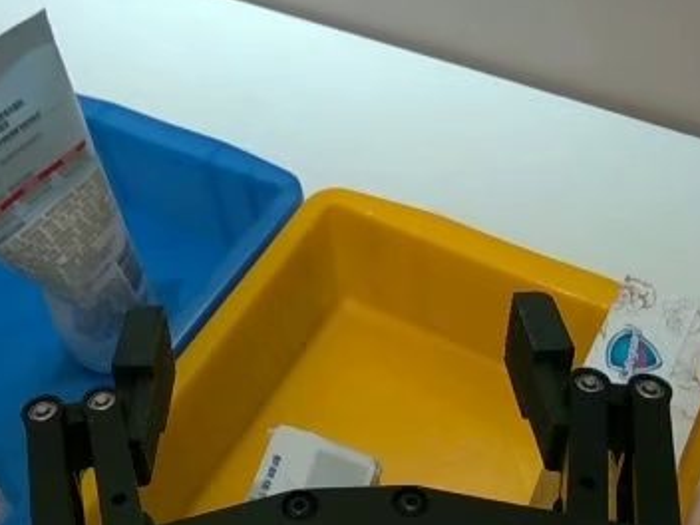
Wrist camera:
Find any boxes and give the pixel. (x=659, y=337)
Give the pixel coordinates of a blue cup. There isn't a blue cup in this view.
Find which of pixel (x=158, y=273) and pixel (x=508, y=38) lies farther from the camera. Tell me briefly. Pixel (x=508, y=38) is further.
